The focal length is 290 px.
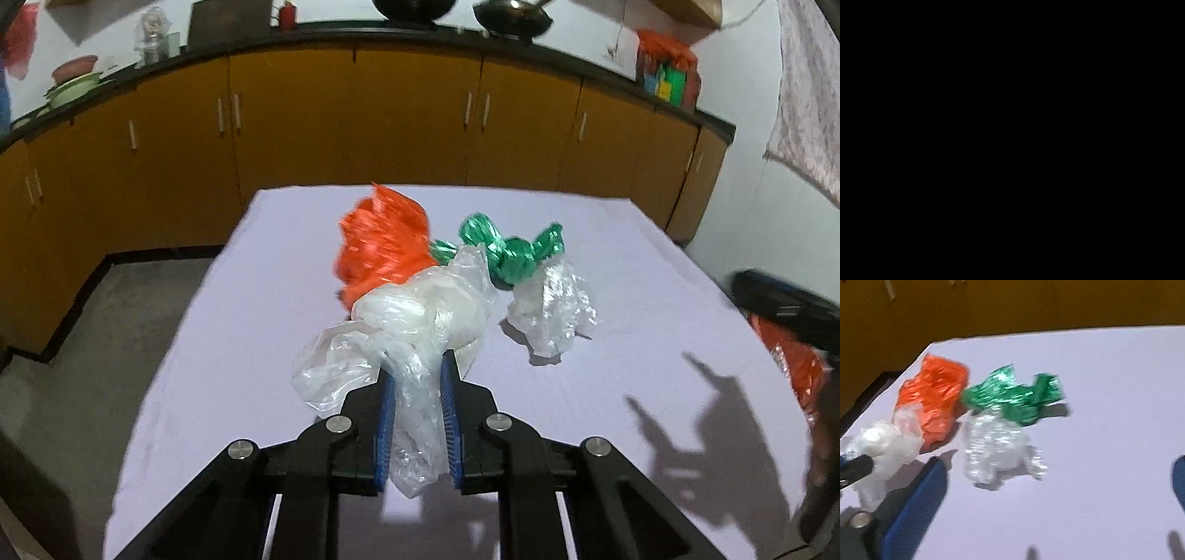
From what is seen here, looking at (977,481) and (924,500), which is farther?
(977,481)

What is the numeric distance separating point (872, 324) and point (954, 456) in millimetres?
1410

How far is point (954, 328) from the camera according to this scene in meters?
1.226

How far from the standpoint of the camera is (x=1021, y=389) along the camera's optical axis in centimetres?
29.6

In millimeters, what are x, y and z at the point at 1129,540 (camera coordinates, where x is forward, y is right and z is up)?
(181, 80, -91)

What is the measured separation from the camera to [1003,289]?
1.021 metres

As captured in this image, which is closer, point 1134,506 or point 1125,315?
point 1134,506

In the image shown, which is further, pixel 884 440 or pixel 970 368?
pixel 970 368

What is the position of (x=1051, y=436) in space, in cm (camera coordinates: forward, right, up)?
(28.2, 3.9, -1.7)

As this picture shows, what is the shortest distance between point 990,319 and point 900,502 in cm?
113.9

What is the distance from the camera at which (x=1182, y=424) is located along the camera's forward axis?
0.781 feet

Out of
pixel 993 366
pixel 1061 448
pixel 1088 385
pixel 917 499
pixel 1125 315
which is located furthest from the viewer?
pixel 1125 315

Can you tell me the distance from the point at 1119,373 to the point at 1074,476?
0.158m

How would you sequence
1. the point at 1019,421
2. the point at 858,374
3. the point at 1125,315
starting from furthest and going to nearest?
the point at 858,374 > the point at 1125,315 > the point at 1019,421

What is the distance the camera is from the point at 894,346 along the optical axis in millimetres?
1438

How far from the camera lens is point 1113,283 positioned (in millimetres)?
865

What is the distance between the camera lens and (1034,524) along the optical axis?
21.6 cm

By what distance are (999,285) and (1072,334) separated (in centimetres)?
71.3

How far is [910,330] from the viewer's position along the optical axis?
1.325 m

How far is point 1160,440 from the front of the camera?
235mm

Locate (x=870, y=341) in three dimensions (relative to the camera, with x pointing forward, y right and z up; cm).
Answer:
(148.5, -85.5, 42.3)

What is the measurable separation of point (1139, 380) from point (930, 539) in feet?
0.920

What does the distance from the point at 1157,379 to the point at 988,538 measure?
248 millimetres
